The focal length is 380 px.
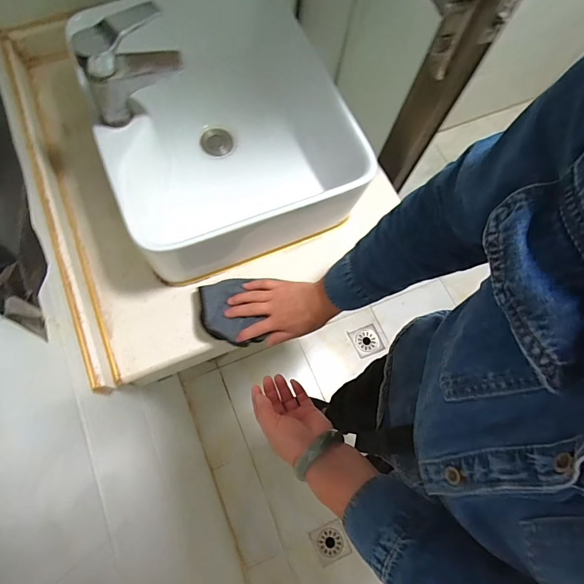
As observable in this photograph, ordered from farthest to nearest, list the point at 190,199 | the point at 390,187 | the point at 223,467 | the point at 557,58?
the point at 557,58 > the point at 223,467 > the point at 390,187 > the point at 190,199

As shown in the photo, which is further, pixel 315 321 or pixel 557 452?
pixel 315 321

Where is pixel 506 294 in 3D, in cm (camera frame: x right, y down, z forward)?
(12.1, 0.2, 23.0)

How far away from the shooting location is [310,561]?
1164 mm

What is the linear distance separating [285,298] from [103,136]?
360 mm

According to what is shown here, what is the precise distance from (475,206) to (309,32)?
1318mm

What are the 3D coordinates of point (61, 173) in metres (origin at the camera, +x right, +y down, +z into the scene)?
(-0.425, -0.218, 0.677)

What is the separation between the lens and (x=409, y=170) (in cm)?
74.9

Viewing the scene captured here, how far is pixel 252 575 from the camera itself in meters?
1.105

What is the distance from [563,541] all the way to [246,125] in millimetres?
728

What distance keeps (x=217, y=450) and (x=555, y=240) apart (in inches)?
47.93

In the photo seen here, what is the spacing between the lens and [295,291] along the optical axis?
1.965 ft

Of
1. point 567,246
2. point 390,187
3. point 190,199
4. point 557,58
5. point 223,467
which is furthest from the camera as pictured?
point 557,58

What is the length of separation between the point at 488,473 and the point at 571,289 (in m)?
0.126

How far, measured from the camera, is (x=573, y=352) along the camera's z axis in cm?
21.2

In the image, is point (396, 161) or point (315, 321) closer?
point (315, 321)

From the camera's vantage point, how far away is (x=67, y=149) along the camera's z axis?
2.281ft

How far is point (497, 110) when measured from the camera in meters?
1.789

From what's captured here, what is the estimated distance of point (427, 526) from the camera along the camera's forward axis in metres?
0.342

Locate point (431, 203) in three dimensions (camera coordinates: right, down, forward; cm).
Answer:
(14.6, -9.3, 42.4)

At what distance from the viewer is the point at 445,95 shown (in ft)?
1.946

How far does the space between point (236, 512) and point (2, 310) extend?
1065 millimetres

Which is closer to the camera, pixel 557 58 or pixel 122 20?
pixel 122 20
